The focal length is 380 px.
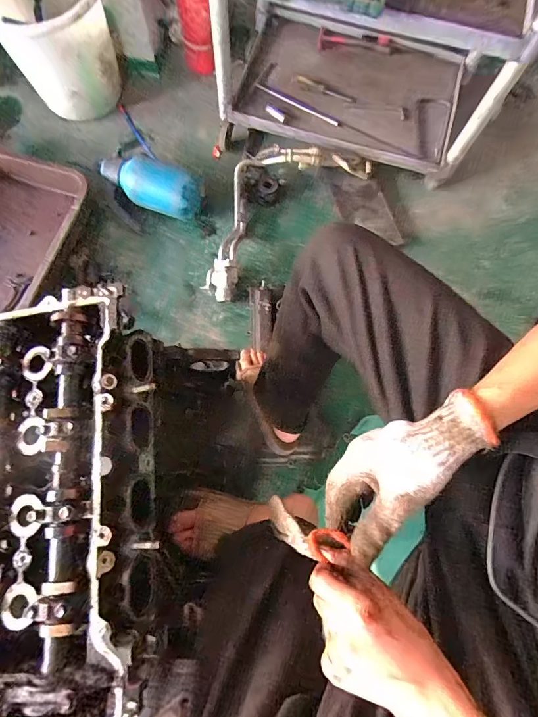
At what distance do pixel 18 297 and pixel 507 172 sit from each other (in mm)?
1626

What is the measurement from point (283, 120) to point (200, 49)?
1.348 feet

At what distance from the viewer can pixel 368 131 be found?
46.82 inches

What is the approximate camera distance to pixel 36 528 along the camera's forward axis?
41.5 cm

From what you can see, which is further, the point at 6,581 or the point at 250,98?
the point at 250,98

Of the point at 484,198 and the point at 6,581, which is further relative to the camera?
the point at 484,198

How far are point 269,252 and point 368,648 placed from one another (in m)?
1.03

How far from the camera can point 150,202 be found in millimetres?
1090

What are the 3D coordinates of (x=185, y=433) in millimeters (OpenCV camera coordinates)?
(-156, 141, 707)

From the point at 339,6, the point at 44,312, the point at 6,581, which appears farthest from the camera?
the point at 339,6

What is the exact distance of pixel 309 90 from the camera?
1.18 metres

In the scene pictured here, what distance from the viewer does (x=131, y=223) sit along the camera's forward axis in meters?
1.11

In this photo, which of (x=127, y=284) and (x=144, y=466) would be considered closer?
(x=144, y=466)

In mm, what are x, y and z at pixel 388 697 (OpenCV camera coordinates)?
(87, 247, 276)

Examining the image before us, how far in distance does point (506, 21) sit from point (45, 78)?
143.4 cm

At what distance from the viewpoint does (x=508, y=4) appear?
3.752ft

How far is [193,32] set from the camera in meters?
1.19

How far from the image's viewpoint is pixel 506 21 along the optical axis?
3.955ft

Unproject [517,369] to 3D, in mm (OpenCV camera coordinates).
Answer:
(225, 10, 341)

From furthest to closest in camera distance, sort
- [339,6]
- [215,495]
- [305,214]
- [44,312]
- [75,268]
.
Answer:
[305,214], [75,268], [339,6], [215,495], [44,312]

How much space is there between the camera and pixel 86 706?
34.1cm

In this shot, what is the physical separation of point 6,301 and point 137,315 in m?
0.39

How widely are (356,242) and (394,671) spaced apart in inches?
17.40
